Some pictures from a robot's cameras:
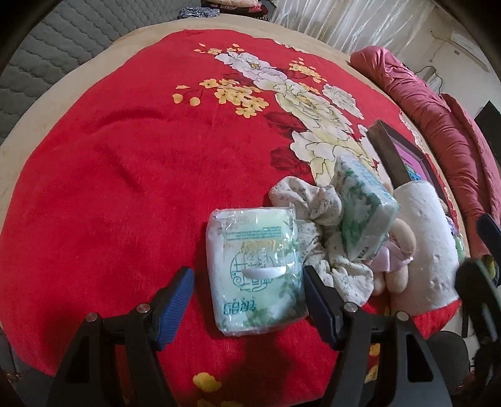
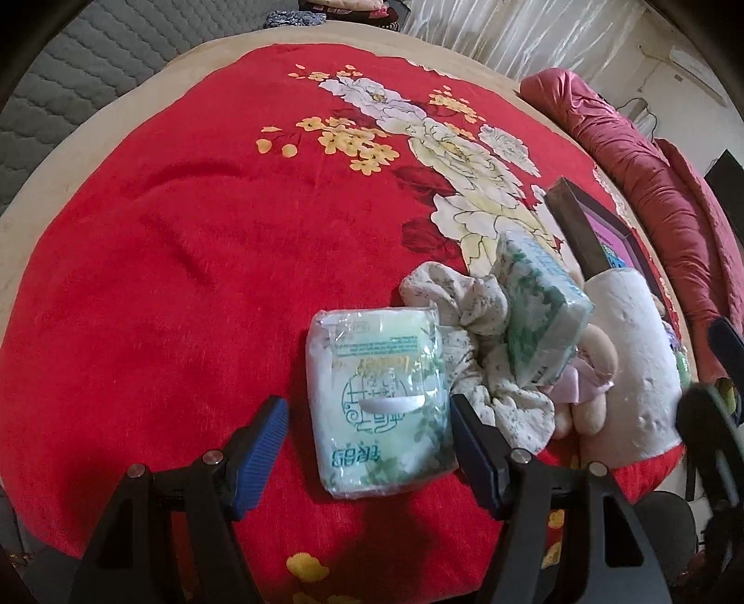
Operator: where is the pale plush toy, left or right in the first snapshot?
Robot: right
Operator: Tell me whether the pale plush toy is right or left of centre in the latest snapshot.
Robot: right
